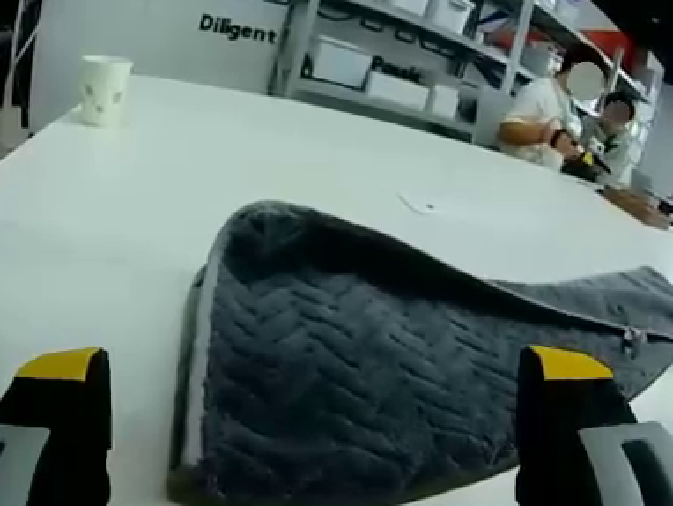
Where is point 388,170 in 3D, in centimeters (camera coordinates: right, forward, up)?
(8.0, 55.6, 12.4)

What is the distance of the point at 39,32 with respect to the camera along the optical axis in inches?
60.16

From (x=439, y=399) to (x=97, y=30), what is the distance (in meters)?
2.659

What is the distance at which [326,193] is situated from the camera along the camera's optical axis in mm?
404

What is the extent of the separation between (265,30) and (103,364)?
2.605 meters

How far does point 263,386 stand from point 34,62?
2737 mm

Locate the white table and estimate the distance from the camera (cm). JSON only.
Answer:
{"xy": [4, 244], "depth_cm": 16.7}

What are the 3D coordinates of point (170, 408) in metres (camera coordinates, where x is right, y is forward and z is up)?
(-0.067, 0.136, -0.068)

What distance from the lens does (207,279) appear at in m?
0.196

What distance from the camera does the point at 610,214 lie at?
885 mm

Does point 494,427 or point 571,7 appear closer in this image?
point 494,427

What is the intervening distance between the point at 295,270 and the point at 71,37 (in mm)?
2594

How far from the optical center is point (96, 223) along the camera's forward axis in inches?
8.85

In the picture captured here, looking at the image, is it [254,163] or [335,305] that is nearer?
[335,305]

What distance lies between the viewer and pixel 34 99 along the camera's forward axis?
1.753 meters

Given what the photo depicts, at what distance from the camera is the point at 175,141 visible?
40.9 centimetres

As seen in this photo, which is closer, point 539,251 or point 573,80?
point 539,251

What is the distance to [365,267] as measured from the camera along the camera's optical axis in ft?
0.782
